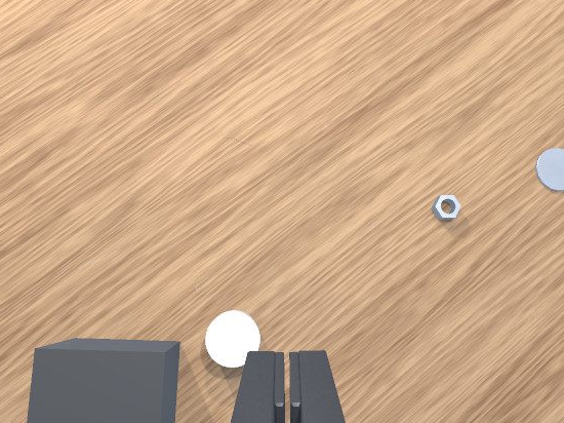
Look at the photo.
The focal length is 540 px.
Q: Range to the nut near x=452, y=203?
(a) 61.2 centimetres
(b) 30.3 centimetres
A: (b)
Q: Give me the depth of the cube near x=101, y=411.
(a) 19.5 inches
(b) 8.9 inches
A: (b)
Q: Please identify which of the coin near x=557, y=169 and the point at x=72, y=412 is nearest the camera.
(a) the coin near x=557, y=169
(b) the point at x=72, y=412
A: (b)
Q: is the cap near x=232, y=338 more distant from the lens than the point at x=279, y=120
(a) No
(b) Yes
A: (a)
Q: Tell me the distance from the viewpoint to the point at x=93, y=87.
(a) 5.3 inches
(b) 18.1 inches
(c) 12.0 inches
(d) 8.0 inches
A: (c)
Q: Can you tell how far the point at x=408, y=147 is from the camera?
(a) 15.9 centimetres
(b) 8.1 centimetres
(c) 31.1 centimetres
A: (c)
